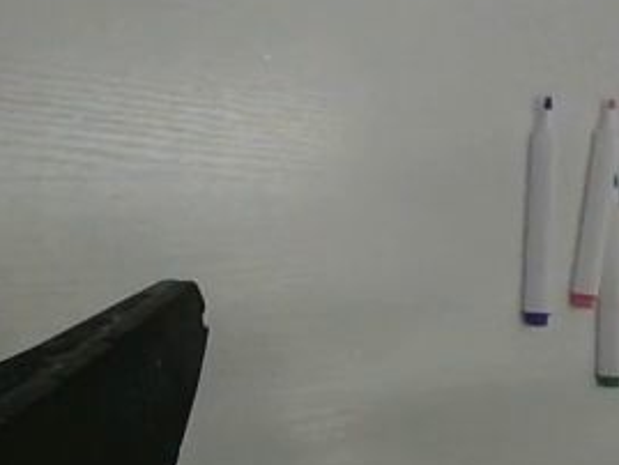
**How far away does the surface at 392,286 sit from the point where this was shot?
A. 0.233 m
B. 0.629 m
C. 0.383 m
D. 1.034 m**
C

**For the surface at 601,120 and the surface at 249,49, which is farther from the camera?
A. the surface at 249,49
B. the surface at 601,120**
B

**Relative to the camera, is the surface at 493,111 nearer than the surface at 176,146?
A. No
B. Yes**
A

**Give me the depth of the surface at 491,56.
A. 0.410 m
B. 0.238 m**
A

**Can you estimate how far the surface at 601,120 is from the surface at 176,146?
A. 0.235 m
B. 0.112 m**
A

